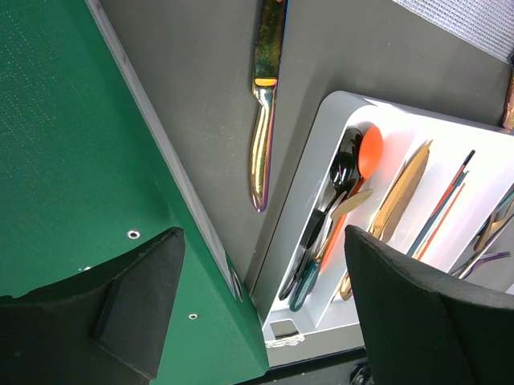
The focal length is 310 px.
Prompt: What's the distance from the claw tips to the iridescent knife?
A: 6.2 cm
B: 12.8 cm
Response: B: 12.8 cm

